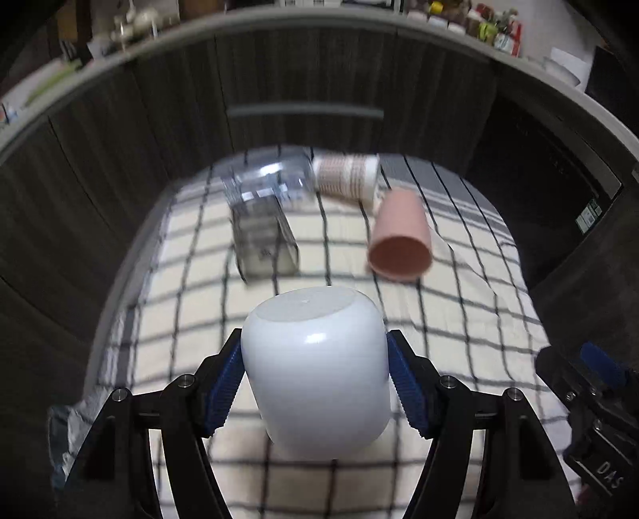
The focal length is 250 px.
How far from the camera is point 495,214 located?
14.20 inches

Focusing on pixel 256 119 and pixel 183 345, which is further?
pixel 256 119

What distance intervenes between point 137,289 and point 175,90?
0.862 m

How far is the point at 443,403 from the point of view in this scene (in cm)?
6.5

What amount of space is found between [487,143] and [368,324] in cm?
97.4

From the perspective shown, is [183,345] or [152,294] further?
[152,294]

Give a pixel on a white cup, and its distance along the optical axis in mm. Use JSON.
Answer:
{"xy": [315, 375], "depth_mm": 82}

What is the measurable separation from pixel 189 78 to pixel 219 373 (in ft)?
3.311

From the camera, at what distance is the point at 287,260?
295 millimetres

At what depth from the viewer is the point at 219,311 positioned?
25.6 centimetres

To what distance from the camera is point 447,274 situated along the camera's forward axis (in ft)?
0.945

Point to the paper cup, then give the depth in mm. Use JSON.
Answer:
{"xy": [347, 175], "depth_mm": 315}

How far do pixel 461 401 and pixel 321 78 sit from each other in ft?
2.976

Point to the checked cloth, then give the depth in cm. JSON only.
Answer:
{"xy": [459, 303], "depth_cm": 26.4}

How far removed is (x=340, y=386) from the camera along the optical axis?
0.273 feet

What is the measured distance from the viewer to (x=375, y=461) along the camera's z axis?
0.170 meters

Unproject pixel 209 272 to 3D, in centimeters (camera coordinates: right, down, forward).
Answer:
(-13.2, 0.2, 28.4)

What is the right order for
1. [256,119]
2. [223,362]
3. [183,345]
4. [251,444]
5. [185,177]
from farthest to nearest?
[185,177] → [256,119] → [183,345] → [251,444] → [223,362]

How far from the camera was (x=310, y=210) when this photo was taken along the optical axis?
1.135ft

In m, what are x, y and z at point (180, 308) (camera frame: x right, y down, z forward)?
(-0.160, 0.045, 0.255)

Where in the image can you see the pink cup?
[399,243]
